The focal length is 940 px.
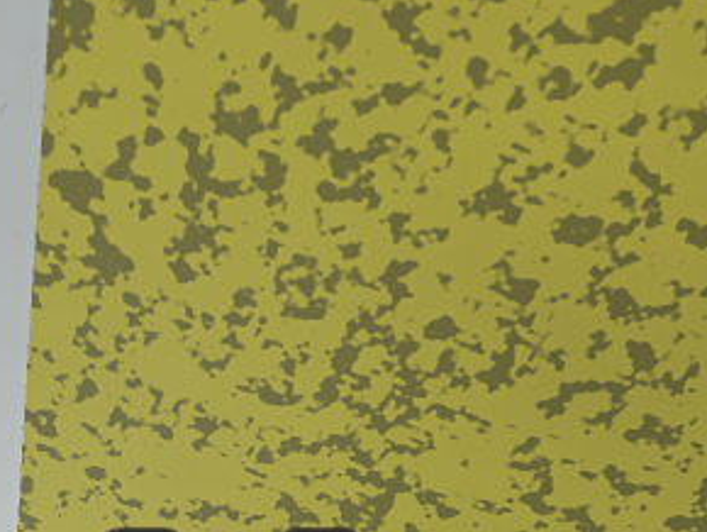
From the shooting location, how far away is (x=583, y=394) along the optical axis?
8.13 inches

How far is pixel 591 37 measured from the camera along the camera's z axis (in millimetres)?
167

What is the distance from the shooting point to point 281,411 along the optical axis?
0.695ft

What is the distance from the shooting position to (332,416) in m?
0.212

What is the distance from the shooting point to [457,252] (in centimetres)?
19.0

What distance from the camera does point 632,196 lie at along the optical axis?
0.600 feet
